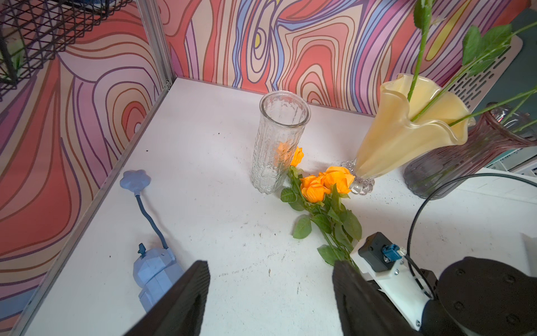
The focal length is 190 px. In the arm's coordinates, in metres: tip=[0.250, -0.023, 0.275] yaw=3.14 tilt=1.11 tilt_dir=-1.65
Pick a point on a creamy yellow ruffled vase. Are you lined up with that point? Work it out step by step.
Creamy yellow ruffled vase: pixel (398, 139)
Where the gripper would land if lowered straight down: (242, 300)
Offset right in the picture ≈ 0.225 m
Offset up in the picture ≈ 0.196 m
Picture right, in the arm's axes = (cos(yaw), sin(yaw)) = (cos(3.14), sin(3.14)) = (-1.000, 0.002)
Picture up, in the arm's axes = (-sin(yaw), cos(yaw)) = (-0.002, -1.000)
Move = offset right × picture right + offset up × picture up = 0.225 × (-1.000, 0.002) + 0.196 × (-0.002, -1.000) = (-0.225, -0.196) m
New position = tip + move = (0.250, -0.023) + (-0.225, -0.196) = (0.025, -0.219) m
Distance to move = √((-0.225)² + (-0.196)²) = 0.298 m
Lined up (within 0.02 m)? 0.298 ≥ 0.02, so no
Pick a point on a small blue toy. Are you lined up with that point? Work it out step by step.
Small blue toy: pixel (157, 272)
Where the gripper would land if lowered straight down: (242, 300)
Offset right in the picture ≈ -0.125 m
Offset up in the picture ≈ 0.028 m
Picture right, in the arm's axes = (cos(yaw), sin(yaw)) = (cos(3.14), sin(3.14)) = (-1.000, 0.002)
Picture up, in the arm's axes = (-sin(yaw), cos(yaw)) = (-0.002, -1.000)
Move = offset right × picture right + offset up × picture up = -0.125 × (-1.000, 0.002) + 0.028 × (-0.002, -1.000) = (0.125, -0.028) m
New position = tip + move = (0.250, -0.023) + (0.125, -0.028) = (0.375, -0.051) m
Distance to move = √(0.125² + (-0.028)²) = 0.128 m
Lined up (within 0.02 m)? 0.128 ≥ 0.02, so no
